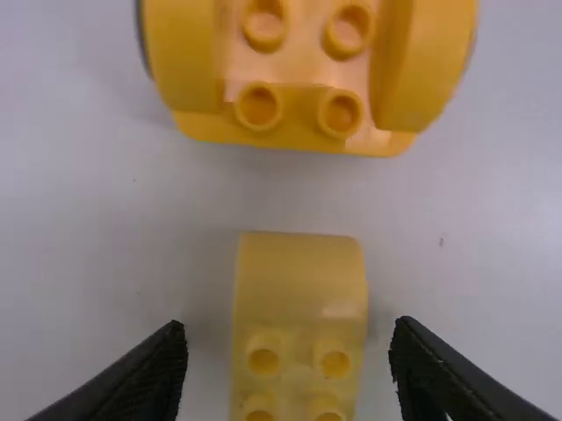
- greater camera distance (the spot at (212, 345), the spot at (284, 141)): The spot at (212, 345)
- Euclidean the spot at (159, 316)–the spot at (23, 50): 8 centimeters
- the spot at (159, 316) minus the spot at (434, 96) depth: 4 centimeters
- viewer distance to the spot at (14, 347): 10 centimeters
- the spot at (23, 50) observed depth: 8 centimeters
